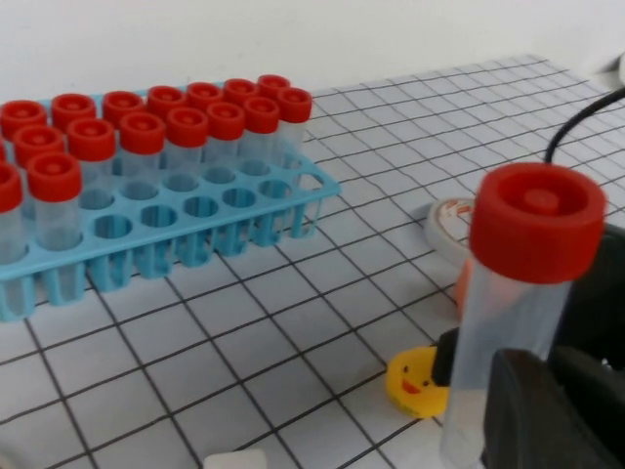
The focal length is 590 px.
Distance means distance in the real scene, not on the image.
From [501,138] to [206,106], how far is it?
18.04 inches

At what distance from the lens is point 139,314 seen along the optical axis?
0.424 meters

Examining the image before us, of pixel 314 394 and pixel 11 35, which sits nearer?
pixel 314 394

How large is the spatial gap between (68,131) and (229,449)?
0.729 feet

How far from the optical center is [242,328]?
0.431 metres

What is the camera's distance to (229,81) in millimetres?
469

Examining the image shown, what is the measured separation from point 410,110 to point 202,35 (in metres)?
0.301

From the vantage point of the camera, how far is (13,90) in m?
0.517

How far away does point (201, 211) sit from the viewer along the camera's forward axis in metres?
0.462

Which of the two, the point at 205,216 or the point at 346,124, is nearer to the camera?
the point at 205,216

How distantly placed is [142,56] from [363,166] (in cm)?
24.9

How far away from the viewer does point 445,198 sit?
0.588 metres

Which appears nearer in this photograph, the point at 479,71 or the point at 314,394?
the point at 314,394

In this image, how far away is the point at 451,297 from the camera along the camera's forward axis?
50.0cm

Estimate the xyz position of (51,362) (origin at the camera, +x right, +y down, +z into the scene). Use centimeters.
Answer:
(-16.9, 7.8, 38.3)

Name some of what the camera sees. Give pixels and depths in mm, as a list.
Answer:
- red-capped test tube (513, 294): 134 mm
- gridded table (294, 323): 445 mm
- yellow duck (415, 384): 385 mm
- blue rack (196, 249): 461 mm

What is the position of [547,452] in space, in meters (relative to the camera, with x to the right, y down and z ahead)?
(0.029, 0.027, 0.076)

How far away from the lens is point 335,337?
44.1 cm
